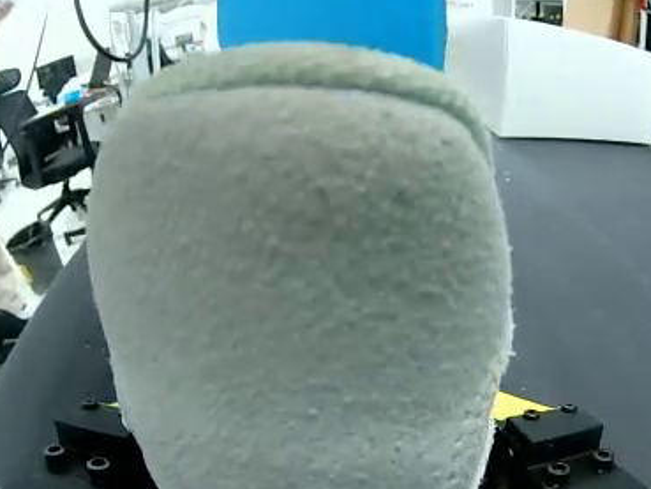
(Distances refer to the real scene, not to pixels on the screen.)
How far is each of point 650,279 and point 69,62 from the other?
4761mm

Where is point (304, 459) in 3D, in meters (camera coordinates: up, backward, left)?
(-0.031, -0.047, 0.003)

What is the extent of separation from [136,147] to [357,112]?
0.027 meters

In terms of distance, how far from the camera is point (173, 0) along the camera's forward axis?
4.634 ft

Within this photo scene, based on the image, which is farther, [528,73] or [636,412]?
[528,73]

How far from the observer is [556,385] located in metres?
0.123

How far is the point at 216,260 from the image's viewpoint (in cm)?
4.3

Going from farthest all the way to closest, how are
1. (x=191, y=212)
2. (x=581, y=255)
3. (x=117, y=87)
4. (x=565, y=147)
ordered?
(x=117, y=87), (x=565, y=147), (x=581, y=255), (x=191, y=212)

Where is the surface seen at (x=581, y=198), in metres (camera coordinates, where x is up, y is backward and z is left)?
(0.040, -0.257, -0.212)

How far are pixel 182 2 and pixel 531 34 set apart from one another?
175.6cm

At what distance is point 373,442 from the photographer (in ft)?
0.154

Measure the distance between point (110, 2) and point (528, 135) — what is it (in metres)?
1.924

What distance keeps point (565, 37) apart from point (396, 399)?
45.4cm

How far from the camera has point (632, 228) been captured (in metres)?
0.215

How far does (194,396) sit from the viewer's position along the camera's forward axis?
47 millimetres

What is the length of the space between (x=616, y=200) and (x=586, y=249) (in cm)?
11.2

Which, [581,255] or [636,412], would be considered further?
[581,255]

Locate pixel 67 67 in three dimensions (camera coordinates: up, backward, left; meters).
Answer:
(2.011, -3.124, 2.905)

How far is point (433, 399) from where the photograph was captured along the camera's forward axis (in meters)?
0.047

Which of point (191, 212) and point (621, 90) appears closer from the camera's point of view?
point (191, 212)

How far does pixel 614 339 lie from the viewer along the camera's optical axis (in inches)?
5.34

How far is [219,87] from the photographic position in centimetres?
4.2

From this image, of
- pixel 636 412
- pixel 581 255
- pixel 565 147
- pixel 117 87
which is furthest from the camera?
pixel 117 87
